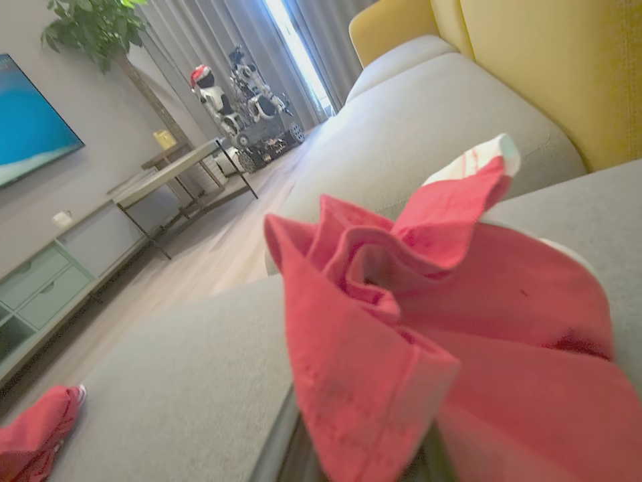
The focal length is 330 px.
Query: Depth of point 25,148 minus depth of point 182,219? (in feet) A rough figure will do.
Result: -3 feet
